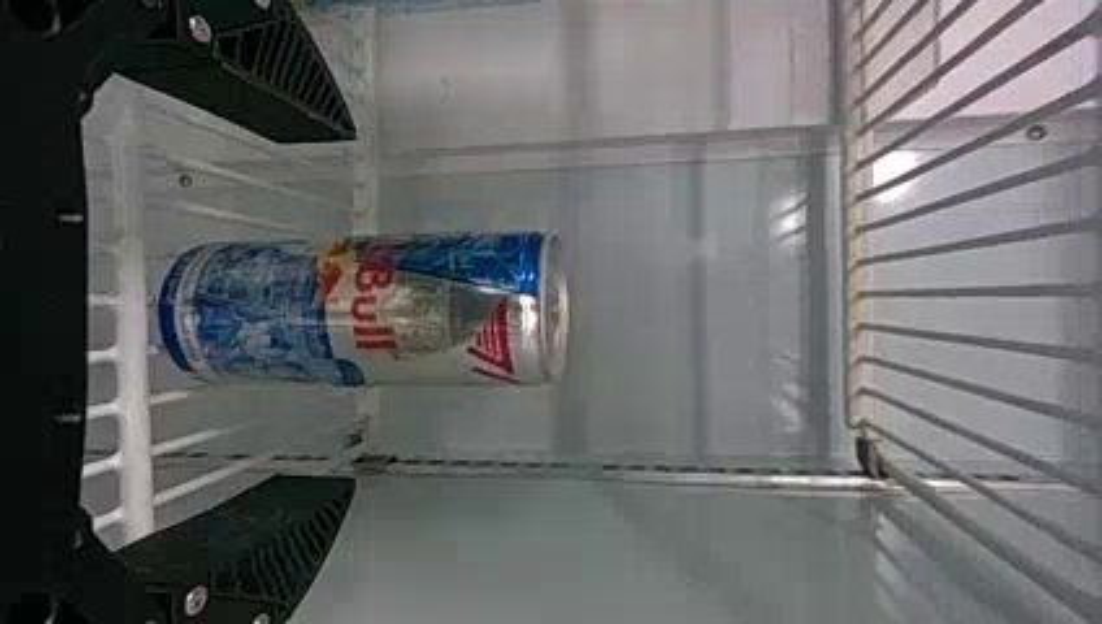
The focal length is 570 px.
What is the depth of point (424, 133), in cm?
34.2
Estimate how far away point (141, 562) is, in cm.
11.2
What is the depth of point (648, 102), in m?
0.325
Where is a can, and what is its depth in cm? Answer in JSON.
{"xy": [370, 310], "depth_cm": 17.2}
